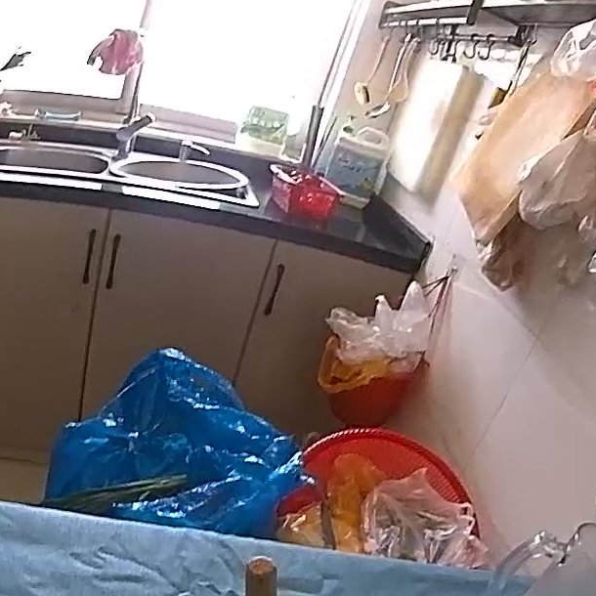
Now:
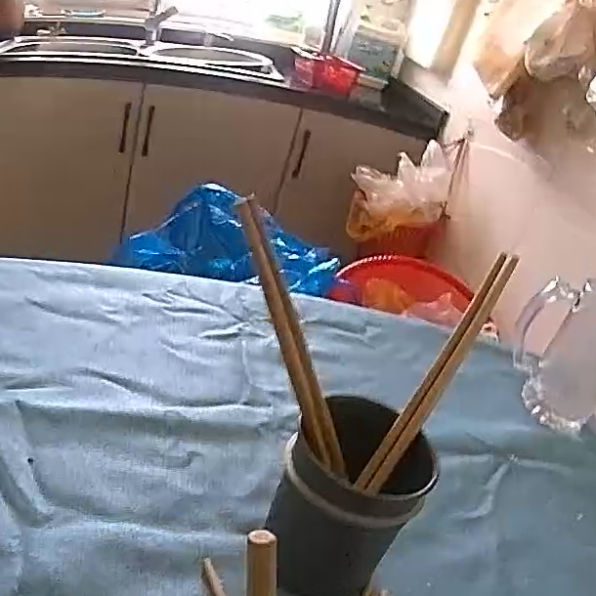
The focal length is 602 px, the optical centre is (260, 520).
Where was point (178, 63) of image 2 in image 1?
[147, 185]
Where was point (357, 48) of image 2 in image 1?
[338, 163]
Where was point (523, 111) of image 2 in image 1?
[513, 257]
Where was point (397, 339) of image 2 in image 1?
[356, 594]
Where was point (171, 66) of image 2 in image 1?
[139, 191]
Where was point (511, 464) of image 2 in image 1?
out of view
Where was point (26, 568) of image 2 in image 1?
out of view
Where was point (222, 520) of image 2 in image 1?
out of view
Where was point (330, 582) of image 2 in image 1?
out of view
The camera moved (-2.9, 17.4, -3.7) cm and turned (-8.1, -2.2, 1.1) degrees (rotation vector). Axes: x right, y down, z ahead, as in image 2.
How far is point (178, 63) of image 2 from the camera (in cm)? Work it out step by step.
Same point in image 1: (147, 185)
Lens distortion: too large to triangulate
Depth by eye ~ 110.2 cm
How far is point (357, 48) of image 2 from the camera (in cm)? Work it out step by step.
Same point in image 1: (338, 163)
Lens distortion: too large to triangulate
Depth by eye ~ 132.1 cm
